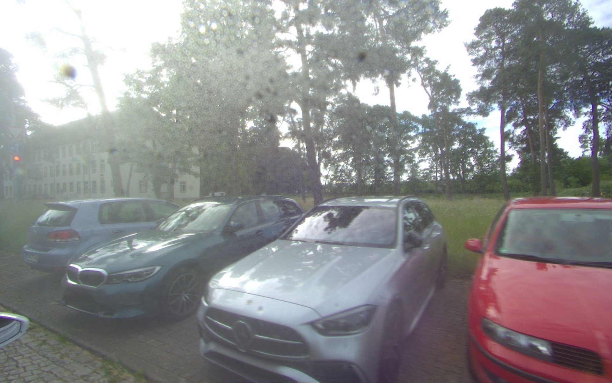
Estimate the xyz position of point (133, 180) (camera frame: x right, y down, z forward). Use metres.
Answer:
(-30.17, -2.89, 54.70)

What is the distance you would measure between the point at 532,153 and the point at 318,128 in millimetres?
41932

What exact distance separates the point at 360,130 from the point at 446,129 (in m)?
39.6

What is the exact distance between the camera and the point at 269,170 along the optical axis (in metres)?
10.1

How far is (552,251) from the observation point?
3565mm

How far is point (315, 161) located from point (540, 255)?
9.24m

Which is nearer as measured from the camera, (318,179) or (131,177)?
(318,179)

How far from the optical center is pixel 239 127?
370 inches

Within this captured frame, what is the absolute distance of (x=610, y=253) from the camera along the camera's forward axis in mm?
3334

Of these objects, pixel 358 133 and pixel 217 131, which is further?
pixel 358 133

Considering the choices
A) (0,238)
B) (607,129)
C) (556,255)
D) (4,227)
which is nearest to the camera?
(556,255)

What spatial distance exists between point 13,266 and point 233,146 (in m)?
19.1

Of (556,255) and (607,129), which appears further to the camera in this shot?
(607,129)

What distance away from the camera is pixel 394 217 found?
11.7 ft

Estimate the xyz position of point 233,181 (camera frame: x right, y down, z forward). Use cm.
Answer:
(-575, -124, 2470)

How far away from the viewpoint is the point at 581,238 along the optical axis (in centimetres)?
409

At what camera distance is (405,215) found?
3.82 metres

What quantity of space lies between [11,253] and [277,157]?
23.4 feet

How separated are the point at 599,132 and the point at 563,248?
4236cm

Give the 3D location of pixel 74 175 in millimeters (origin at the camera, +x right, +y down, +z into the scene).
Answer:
(-45458, -4197, 61353)

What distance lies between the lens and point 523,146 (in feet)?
153

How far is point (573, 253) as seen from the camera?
405 cm

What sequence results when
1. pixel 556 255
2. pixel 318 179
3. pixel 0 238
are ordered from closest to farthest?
pixel 556 255
pixel 0 238
pixel 318 179
